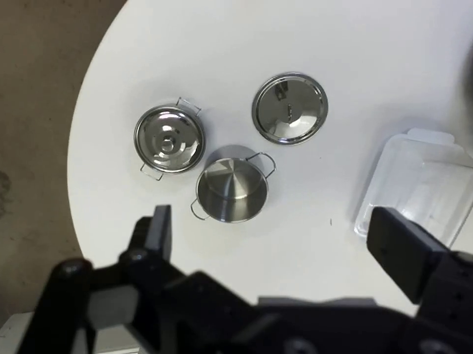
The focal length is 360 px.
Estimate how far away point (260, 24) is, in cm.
45.6
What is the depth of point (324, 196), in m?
0.530
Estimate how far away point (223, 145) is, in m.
0.527
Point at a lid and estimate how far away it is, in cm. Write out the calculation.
Position in the image: (291, 100)
Edge pixels: (262, 135), (316, 82)
Size in the image = √((316 - 262)² + (135 - 82)²) = 76 px
Actual size ≈ 9.8 cm
Depth = focal length · actual size / size in the image = 360 · 9.8 / 76 = 46.4 cm
